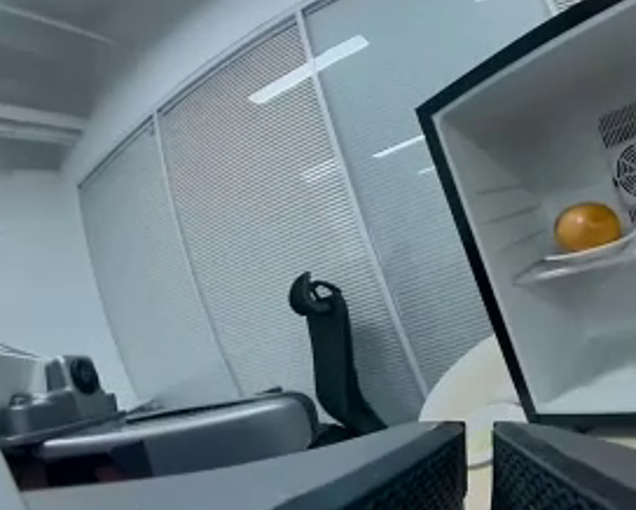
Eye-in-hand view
Is the spot at (213, 188) nearer to the camera than the spot at (300, 164), or the other way round?

The spot at (300, 164)

Work out how far the spot at (309, 382) is from the spot at (256, 40). Round it.

6 feet

what is distance of the spot at (323, 22) to the camera
Round it.

5 feet

How far off is the spot at (405, 150) from whoever took this picture? Round it.

5 feet

The spot at (433, 270) is how far from the camera? Round it.

5 feet

